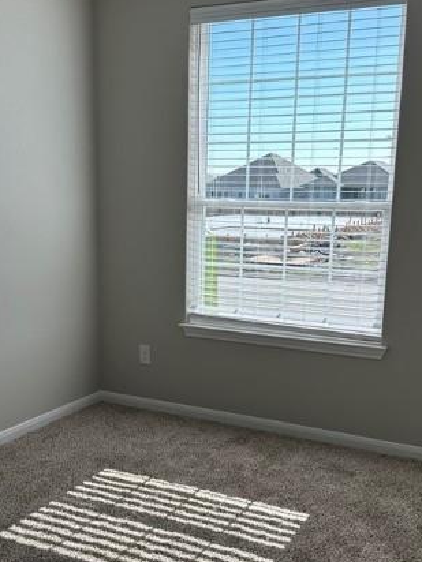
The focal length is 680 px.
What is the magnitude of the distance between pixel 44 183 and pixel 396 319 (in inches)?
77.9

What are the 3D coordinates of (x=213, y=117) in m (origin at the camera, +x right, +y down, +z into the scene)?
(0.01, -0.87, 3.76)

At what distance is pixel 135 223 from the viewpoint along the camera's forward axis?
4041 mm

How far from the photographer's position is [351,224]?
11.4ft

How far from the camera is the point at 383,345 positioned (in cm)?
344

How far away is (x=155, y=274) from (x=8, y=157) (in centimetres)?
105

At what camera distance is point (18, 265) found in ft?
11.8

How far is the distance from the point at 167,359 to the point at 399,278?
1.42 metres

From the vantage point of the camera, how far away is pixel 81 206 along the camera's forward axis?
402 centimetres

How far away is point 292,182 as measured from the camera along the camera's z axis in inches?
141

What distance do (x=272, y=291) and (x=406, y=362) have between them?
79 centimetres

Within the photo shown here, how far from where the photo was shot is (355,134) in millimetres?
3406

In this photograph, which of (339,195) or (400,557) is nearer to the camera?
(400,557)

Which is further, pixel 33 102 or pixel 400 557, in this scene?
pixel 33 102

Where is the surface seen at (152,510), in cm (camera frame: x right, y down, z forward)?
(-24, 96, 278)

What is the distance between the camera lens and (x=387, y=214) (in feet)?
11.1

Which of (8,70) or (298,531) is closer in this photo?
(298,531)

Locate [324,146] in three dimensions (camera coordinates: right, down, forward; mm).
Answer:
(560, -660, 3482)

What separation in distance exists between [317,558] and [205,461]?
964 millimetres

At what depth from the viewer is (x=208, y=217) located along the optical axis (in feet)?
12.7

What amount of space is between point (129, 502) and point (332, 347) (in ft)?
4.44
